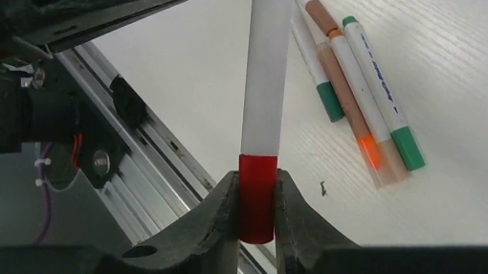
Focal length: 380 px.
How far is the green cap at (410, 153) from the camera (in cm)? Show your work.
Physical size ≈ 2.9 cm
Endpoints: (399, 128), (417, 168)
Apparent size = √((417 - 399)² + (168 - 128)²) = 44 px
Depth = focal length × physical size / apparent size = 380 × 2.9 / 44 = 25.0 cm
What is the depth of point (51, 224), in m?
0.487
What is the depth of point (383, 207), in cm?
27.7
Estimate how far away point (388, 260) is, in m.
0.033
